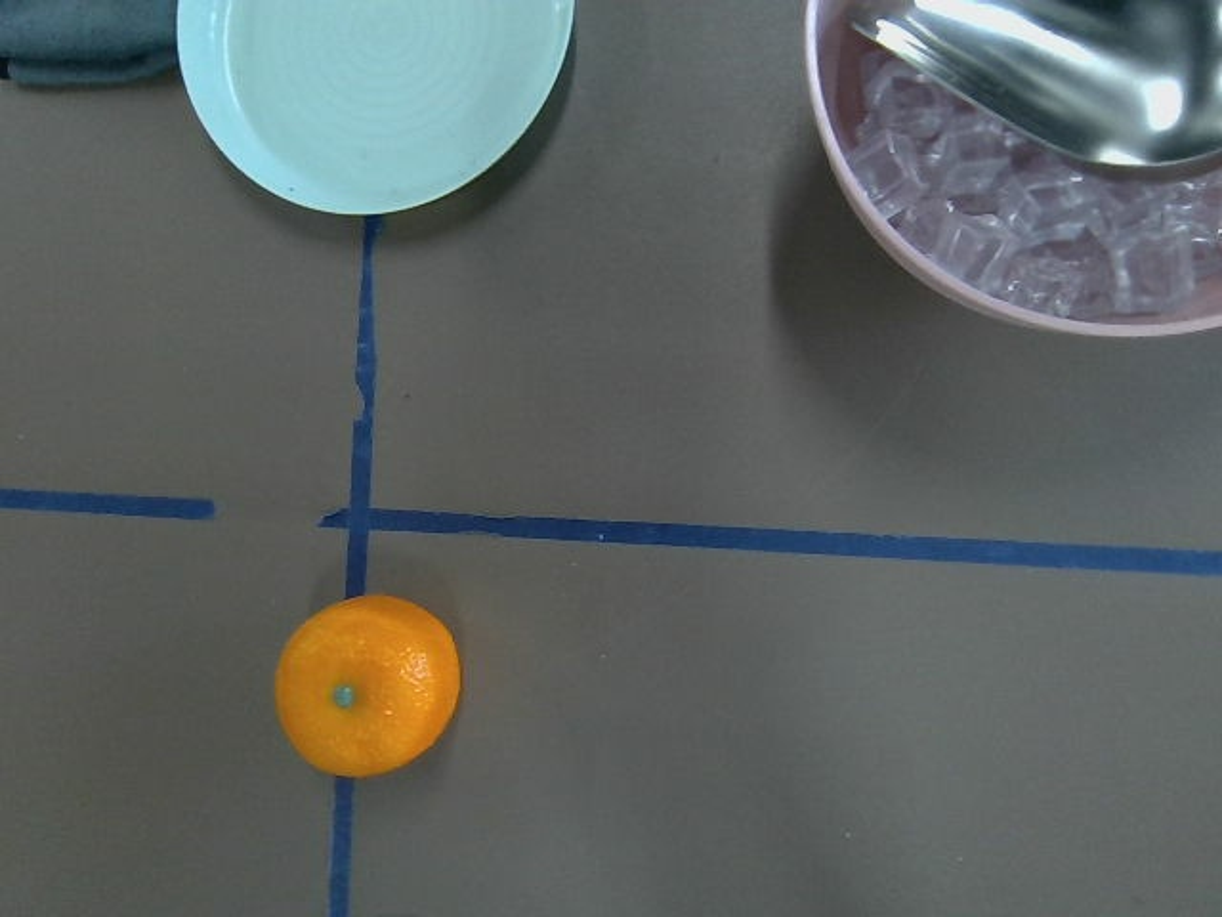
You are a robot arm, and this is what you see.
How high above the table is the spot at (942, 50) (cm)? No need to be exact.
about 8 cm
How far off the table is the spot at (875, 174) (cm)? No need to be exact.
about 6 cm
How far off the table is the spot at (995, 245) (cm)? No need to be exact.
about 5 cm
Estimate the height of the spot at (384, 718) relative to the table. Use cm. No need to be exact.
about 5 cm
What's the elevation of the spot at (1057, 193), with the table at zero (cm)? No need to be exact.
about 5 cm
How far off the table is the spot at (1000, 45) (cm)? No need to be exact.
about 8 cm
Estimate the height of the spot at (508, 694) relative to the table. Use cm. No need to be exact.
about 0 cm
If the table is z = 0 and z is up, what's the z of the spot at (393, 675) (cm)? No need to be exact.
about 5 cm
